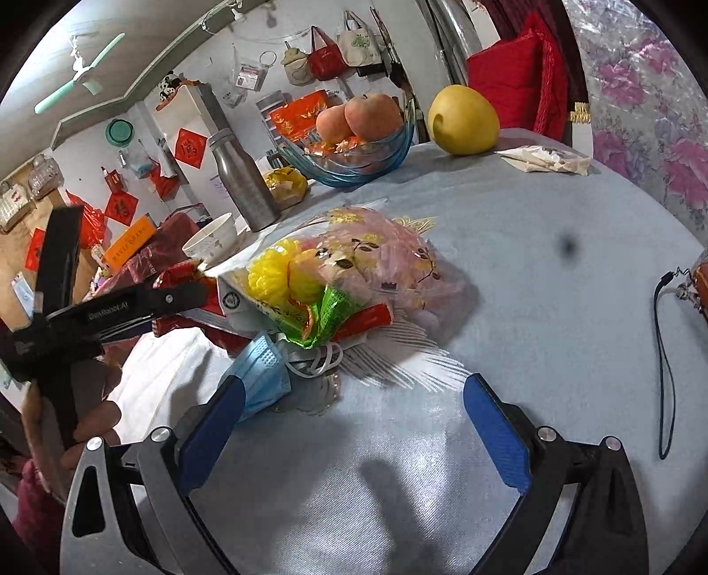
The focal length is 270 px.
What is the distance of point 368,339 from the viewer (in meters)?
0.184

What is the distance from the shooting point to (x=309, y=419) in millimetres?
154

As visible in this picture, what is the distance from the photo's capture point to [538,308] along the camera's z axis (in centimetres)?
14.7

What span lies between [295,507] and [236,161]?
50.3cm

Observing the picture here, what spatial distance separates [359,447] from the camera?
0.131 metres

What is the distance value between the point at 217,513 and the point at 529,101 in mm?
968

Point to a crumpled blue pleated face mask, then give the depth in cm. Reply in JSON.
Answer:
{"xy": [266, 367], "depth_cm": 15.2}

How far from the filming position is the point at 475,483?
9.5cm

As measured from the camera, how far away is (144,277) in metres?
1.236

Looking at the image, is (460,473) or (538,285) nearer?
(460,473)

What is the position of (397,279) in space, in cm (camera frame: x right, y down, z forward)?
(2.3, -1.2, 14.9)

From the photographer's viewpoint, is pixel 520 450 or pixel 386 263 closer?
pixel 520 450

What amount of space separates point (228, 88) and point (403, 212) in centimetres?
261.4

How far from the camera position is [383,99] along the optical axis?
312 millimetres

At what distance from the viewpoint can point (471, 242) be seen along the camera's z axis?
22.1 cm

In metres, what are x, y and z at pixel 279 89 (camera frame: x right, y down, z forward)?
(-0.659, -1.824, 1.761)

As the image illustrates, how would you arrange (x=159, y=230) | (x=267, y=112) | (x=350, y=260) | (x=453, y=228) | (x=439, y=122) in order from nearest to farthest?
(x=350, y=260) < (x=453, y=228) < (x=439, y=122) < (x=159, y=230) < (x=267, y=112)

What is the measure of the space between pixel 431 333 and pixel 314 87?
7.940 feet
